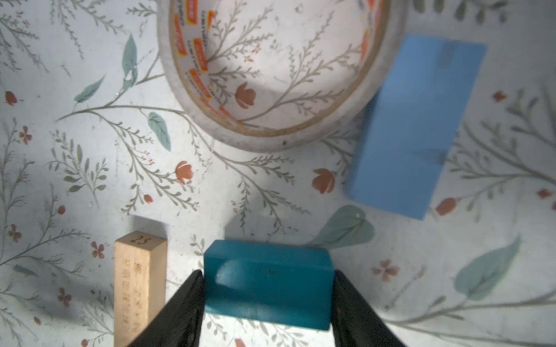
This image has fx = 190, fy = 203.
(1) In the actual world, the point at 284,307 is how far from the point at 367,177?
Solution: About 63 millimeters apart.
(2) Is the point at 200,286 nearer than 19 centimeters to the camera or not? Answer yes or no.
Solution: yes
